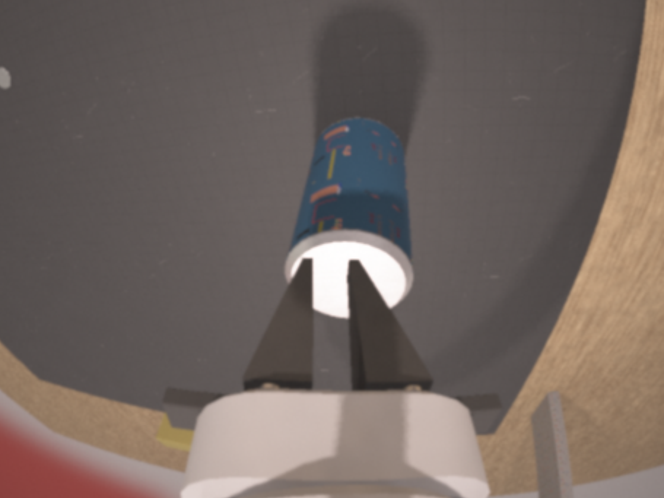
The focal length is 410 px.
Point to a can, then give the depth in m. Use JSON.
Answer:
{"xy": [355, 213], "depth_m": 0.198}

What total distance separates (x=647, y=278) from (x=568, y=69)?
148.5cm

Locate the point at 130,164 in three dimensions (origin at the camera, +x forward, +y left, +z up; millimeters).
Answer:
(320, 173, 71)

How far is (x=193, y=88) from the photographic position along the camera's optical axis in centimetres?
26.7

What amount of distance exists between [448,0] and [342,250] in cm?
16.3

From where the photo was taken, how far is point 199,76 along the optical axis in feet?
0.854

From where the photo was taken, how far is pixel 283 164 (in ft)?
1.009

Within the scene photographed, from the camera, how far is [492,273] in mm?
370

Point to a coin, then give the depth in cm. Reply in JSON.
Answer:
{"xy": [3, 78], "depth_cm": 26.0}

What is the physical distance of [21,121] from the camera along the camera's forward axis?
295 mm

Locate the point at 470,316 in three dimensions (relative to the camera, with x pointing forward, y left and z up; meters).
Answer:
(0.417, -0.146, -0.072)

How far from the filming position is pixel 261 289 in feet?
1.373

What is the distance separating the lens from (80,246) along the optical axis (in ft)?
1.340

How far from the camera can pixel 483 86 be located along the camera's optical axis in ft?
0.812

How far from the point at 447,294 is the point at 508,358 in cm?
16.1
